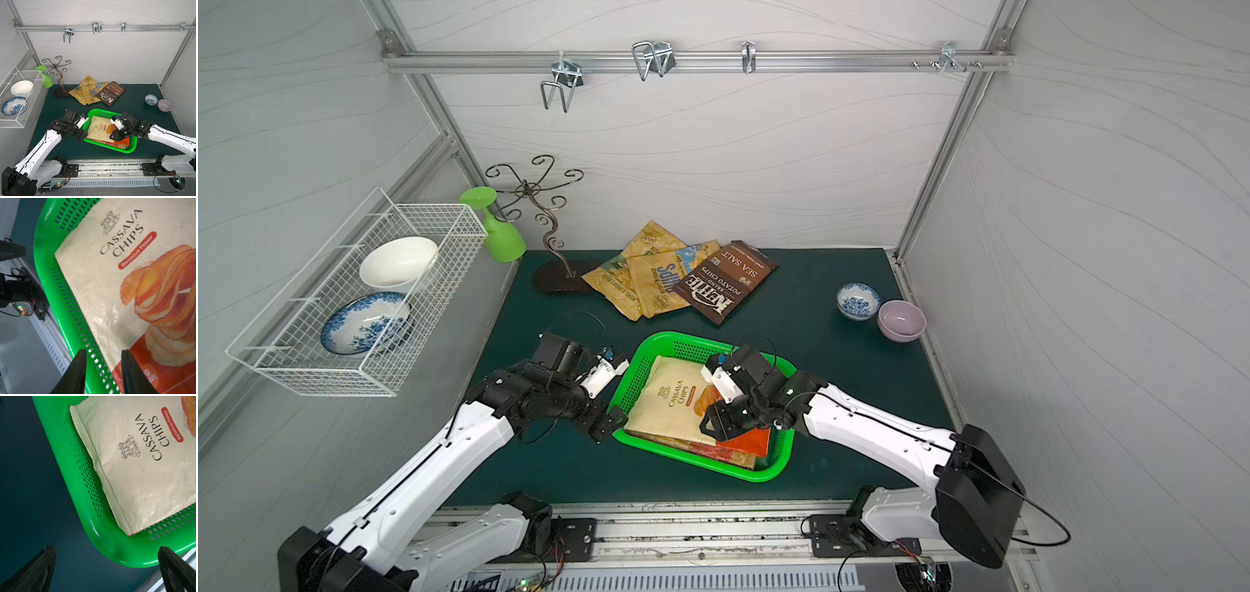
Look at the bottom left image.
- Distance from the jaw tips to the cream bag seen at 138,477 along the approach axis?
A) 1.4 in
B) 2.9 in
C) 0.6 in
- B) 2.9 in
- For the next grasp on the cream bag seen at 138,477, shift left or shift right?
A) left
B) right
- B) right
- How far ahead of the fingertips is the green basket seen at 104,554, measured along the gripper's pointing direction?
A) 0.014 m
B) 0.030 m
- A) 0.014 m
